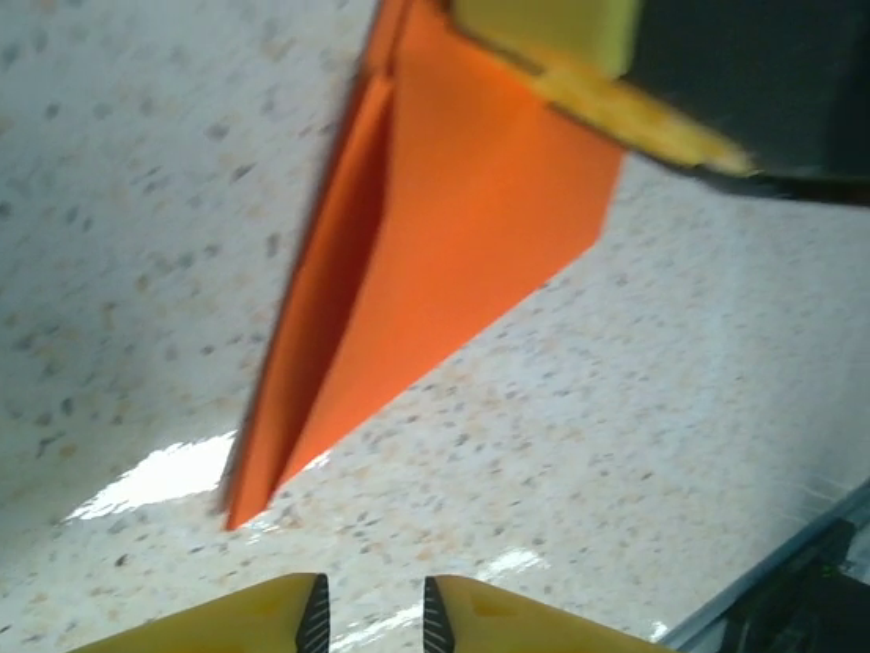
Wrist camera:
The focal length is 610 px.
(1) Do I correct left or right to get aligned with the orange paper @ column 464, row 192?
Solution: right
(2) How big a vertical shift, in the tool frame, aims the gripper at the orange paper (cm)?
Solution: up: 4.7
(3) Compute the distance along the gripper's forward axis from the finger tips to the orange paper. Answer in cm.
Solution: 7.6
